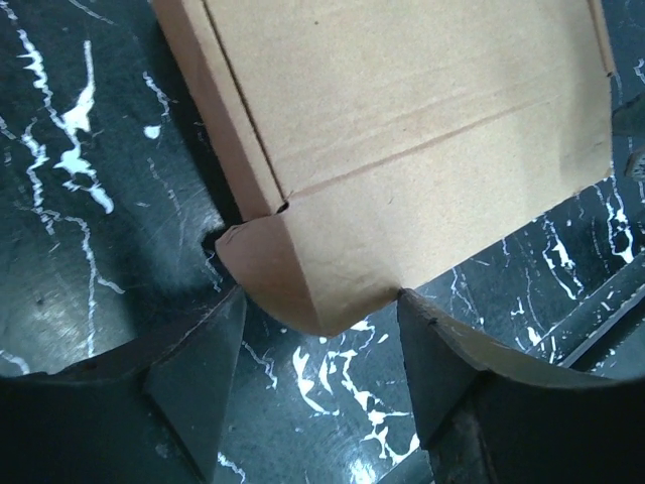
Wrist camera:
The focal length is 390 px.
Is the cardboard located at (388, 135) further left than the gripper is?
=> No.
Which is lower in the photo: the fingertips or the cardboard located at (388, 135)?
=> The fingertips are lower in the photo.
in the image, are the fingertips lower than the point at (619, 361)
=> No.
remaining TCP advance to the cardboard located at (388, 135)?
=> It's 3.9 centimetres.
